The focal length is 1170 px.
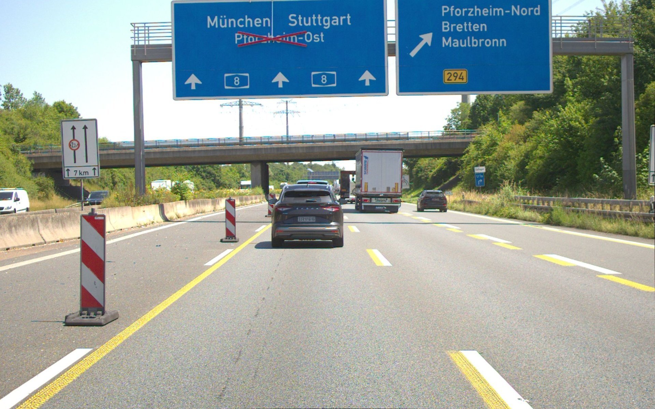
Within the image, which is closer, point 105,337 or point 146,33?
point 105,337

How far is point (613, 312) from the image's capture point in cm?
1466

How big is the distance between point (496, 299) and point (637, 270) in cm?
705

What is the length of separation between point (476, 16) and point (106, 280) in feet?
130

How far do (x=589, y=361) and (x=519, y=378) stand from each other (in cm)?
137

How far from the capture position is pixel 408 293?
17.2 m

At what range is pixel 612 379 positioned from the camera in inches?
372

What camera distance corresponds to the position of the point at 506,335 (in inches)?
482

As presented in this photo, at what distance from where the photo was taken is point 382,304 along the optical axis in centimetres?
1531

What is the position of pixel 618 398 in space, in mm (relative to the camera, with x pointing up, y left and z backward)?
(-1460, -2177, -8678)

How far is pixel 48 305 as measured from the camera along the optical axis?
15.0 m

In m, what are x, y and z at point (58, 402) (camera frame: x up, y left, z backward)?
(-1.42, 1.89, -8.29)

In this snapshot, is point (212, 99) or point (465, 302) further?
point (212, 99)

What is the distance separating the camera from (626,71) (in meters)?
63.2

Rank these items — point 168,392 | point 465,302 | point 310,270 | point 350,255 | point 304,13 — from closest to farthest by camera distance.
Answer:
point 168,392, point 465,302, point 310,270, point 350,255, point 304,13

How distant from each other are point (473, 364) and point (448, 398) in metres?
1.67

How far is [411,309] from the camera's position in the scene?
1478 cm

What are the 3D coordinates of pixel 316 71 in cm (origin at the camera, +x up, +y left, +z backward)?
(553, 39, -5045)

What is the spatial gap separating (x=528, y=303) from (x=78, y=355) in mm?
7323

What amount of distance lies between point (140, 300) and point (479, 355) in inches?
254

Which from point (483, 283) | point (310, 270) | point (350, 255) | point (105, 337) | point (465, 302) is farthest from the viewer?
point (350, 255)

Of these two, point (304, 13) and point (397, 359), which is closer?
point (397, 359)

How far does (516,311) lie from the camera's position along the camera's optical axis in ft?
48.2
